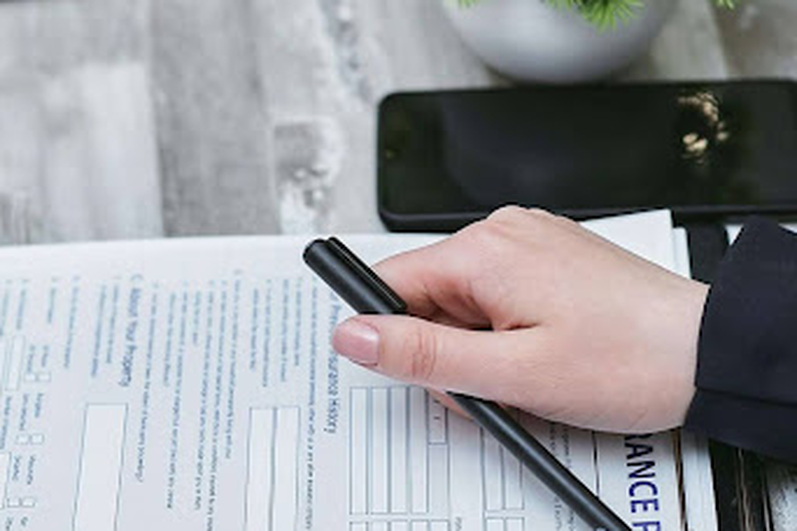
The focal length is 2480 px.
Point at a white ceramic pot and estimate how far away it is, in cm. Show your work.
Position in the image: (555, 31)
Edge pixels: (457, 31), (658, 31)
Size in pixels = 658 - 457 = 201 px
Actual size ≈ 6.7 cm
Distance = focal length * actual size / size in pixels = 2480 * 6.7 / 201 = 82.7 cm
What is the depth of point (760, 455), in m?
0.733
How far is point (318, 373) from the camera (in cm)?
76.9
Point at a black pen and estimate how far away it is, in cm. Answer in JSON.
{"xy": [481, 411], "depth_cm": 73.3}
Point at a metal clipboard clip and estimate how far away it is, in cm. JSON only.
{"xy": [732, 515], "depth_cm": 71.9}
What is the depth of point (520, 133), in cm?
83.7
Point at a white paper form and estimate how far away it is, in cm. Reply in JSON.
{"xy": [189, 483], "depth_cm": 74.0}
